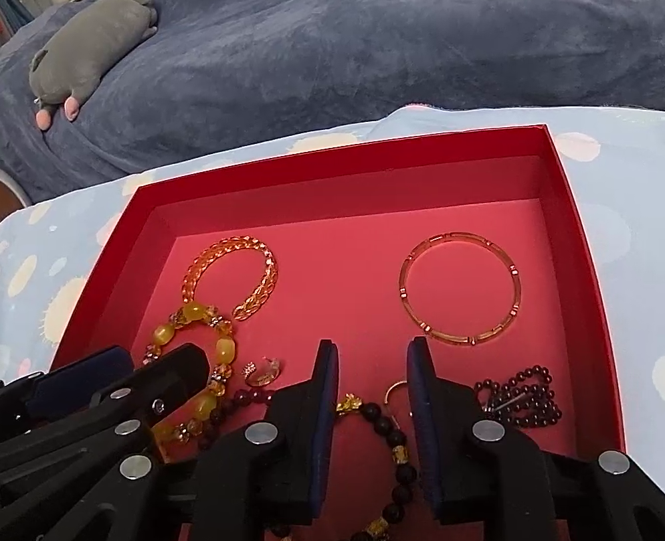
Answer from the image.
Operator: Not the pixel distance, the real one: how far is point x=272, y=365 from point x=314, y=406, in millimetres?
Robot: 107 mm
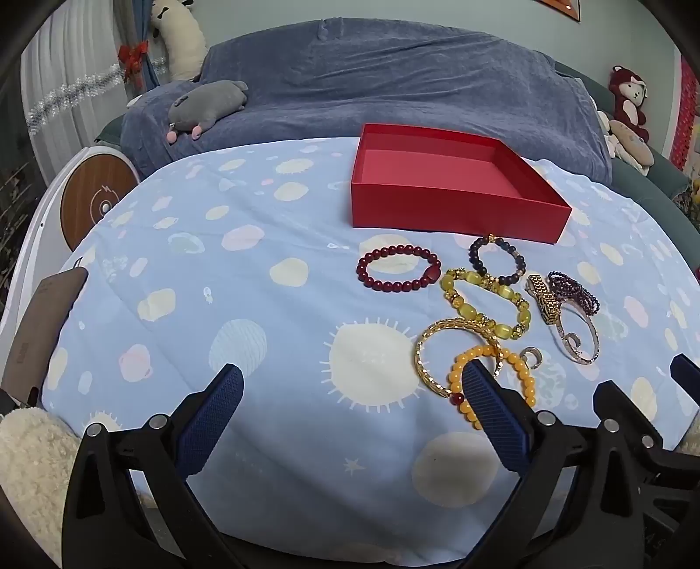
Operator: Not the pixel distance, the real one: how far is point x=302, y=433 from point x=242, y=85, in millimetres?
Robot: 1469 mm
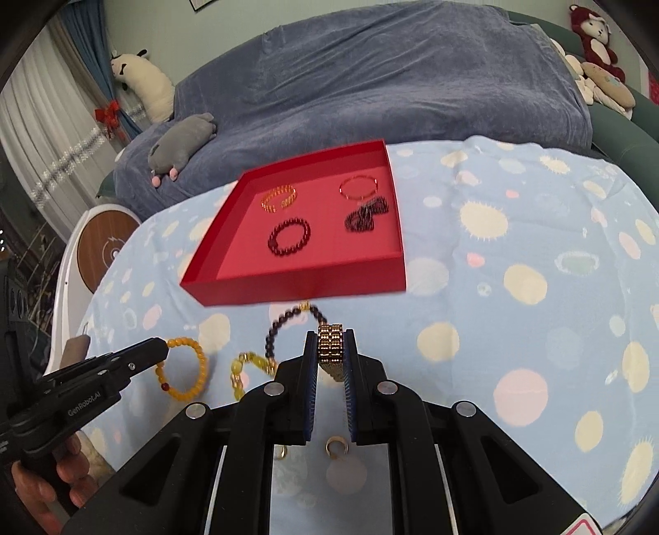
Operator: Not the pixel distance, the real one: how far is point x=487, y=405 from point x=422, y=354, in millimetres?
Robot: 68 mm
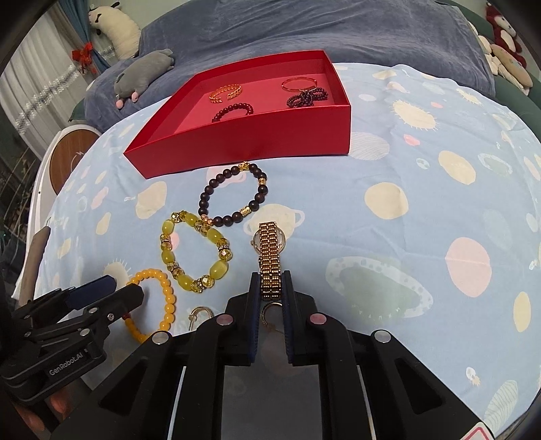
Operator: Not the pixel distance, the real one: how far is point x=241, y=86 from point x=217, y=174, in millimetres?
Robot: 242 mm
